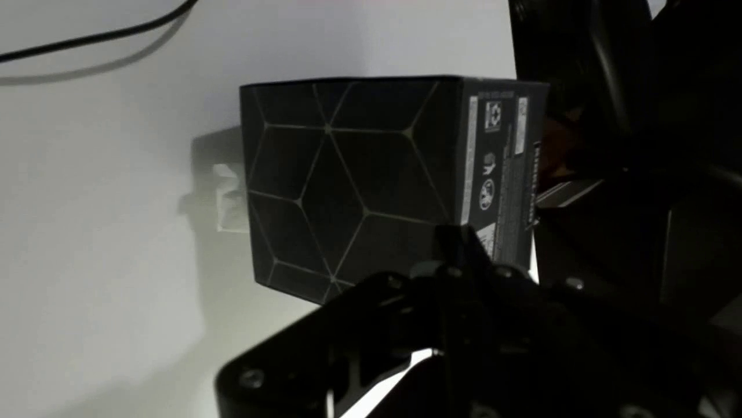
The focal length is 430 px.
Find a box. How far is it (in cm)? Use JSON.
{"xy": [348, 173], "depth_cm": 19.5}
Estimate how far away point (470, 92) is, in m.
0.159
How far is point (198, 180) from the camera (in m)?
0.277
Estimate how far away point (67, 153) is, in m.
0.240
